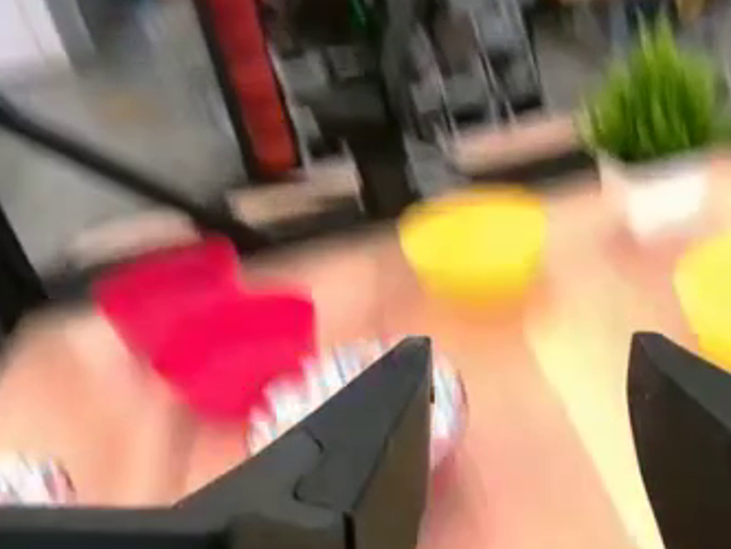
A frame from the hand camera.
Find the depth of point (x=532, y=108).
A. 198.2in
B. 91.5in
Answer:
B
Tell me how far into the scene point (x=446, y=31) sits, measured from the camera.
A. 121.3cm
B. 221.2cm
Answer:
B
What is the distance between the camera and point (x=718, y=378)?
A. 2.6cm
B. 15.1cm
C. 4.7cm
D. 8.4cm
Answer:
D
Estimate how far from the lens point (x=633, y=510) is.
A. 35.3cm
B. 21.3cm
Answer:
A
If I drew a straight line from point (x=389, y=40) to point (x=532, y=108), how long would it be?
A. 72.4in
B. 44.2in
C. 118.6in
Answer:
A
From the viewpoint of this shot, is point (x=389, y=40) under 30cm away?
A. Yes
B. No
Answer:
B
